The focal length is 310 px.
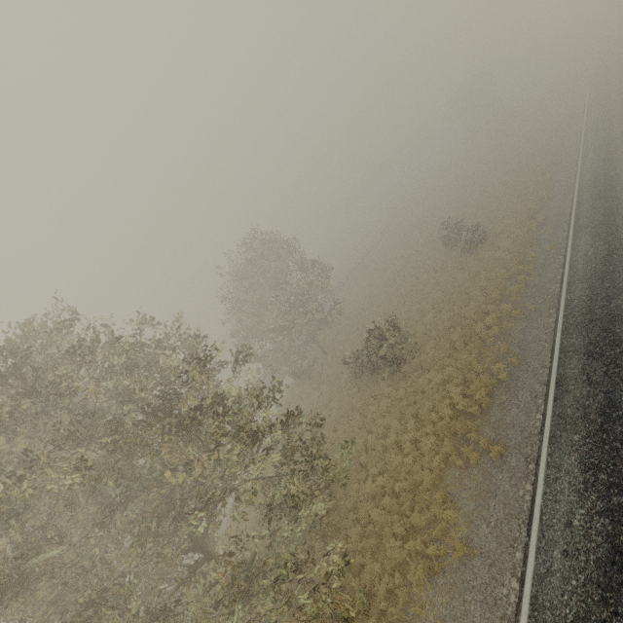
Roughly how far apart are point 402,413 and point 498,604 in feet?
31.2

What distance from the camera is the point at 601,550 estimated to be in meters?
8.28

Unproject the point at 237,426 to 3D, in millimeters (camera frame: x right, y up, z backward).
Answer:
(-2322, -3596, -9711)

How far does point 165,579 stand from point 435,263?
30.2m

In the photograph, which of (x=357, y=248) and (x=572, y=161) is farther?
(x=357, y=248)

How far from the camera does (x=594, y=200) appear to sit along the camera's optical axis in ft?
69.2

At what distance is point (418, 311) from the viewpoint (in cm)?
2592

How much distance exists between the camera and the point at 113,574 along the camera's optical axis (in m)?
8.40

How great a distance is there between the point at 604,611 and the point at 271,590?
27.9 feet

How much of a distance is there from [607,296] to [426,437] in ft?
34.7

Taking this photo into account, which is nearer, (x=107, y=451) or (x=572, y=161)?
(x=107, y=451)

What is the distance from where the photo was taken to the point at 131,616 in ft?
28.5

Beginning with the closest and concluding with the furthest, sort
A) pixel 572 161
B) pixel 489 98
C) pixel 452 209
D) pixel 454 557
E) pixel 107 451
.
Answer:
pixel 107 451 < pixel 454 557 < pixel 572 161 < pixel 452 209 < pixel 489 98

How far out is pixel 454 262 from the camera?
27812 mm

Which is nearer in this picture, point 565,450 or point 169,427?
point 169,427

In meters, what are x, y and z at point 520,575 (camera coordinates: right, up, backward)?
(6.12, -7.74, -9.12)

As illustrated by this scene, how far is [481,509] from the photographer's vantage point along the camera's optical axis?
11227 millimetres

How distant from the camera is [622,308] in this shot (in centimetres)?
1335

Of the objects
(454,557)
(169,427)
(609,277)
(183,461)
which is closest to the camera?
(183,461)

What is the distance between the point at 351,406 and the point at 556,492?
13.1 meters
